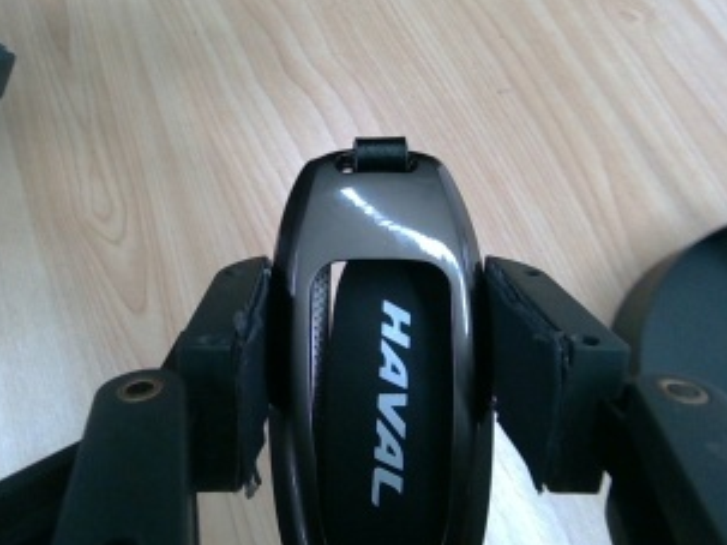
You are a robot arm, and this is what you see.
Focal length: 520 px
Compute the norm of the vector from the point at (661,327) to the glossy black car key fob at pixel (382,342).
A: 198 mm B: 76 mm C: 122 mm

A

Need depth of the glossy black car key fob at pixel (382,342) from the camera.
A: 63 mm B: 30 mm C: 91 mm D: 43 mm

C

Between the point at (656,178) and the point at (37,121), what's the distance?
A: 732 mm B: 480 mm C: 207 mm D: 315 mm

D

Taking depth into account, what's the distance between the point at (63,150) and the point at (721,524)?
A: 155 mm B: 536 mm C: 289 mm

C

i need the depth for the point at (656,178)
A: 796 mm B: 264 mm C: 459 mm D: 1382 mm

B

